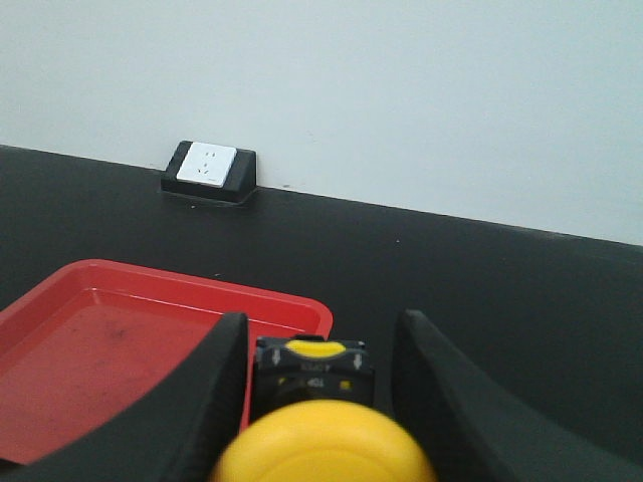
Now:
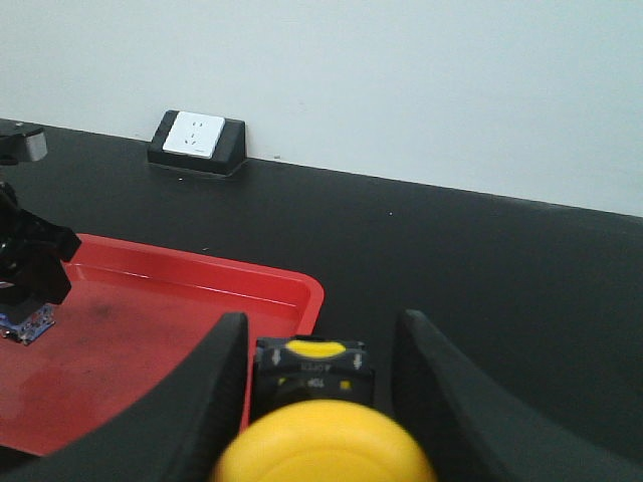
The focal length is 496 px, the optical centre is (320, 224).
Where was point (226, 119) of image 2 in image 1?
[238, 150]
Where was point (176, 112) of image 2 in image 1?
[189, 143]
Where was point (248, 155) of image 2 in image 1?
[259, 184]
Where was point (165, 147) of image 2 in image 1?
[178, 176]
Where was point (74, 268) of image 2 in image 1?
[90, 293]
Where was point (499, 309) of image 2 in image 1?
[505, 336]
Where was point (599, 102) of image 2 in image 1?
[599, 135]
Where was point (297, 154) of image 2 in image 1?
[306, 183]
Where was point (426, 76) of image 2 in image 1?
[431, 110]
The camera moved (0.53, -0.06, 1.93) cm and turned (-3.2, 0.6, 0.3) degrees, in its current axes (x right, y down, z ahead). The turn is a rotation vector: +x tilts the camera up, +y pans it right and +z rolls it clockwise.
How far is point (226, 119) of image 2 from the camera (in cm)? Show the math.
Same point in image 1: (238, 150)
Lens distortion: small
Corrected for the turn = (238, 150) rotated by (3.2, -0.6, -0.3) degrees = (231, 122)
Disparity in x = 231 - 226 = 5 px, too small to triangulate
Depth ≈ 87.2 cm
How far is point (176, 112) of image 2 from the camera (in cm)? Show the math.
Same point in image 1: (189, 143)
Lens distortion: small
Corrected for the turn = (189, 143) rotated by (3.2, -0.6, -0.3) degrees = (181, 115)
Disparity in x = 181 - 176 = 5 px, too small to triangulate
Depth ≈ 88.6 cm
